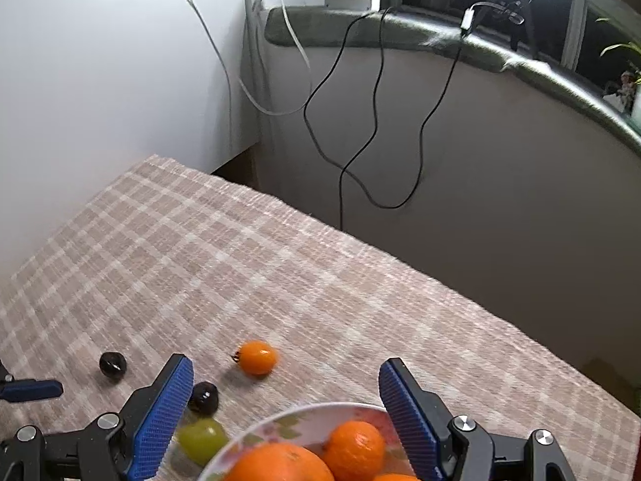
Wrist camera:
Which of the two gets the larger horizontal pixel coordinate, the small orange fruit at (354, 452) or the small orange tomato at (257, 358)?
the small orange fruit
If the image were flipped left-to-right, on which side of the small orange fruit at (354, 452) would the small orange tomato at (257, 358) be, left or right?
right
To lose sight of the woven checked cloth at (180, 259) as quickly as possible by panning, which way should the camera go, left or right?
right
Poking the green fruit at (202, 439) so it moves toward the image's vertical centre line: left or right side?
left
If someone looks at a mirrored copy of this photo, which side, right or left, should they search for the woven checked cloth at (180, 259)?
right
